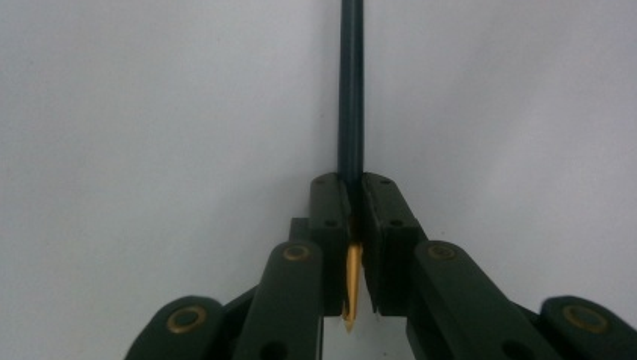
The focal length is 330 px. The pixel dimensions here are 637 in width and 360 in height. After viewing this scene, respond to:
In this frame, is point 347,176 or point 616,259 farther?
point 616,259

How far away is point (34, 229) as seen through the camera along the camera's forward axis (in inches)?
4.06

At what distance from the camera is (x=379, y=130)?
0.11m

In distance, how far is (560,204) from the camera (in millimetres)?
120

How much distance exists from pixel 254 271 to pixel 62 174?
0.223 ft

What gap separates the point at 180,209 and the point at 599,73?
0.15 meters

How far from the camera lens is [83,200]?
4.09 inches

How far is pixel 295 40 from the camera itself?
0.11 meters

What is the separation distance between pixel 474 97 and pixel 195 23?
3.77 inches

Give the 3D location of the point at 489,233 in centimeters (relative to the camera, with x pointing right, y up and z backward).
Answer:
(6.2, -2.0, -11.9)

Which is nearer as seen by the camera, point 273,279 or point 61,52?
point 273,279

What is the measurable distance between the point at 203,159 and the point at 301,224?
4.4 cm

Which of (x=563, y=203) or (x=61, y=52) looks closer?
(x=61, y=52)

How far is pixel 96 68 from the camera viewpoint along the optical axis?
10.1 cm

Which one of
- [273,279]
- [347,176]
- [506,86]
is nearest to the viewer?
[273,279]

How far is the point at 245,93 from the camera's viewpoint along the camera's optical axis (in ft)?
0.35

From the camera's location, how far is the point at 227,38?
104 millimetres

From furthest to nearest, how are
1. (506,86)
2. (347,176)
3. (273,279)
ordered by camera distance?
1. (506,86)
2. (347,176)
3. (273,279)

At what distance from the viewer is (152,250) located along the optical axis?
107mm

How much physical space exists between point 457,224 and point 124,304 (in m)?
0.12

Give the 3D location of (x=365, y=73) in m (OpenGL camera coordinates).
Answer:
(0.016, 0.036, -0.109)

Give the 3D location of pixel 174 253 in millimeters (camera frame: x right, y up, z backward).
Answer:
(-47, -24, -108)
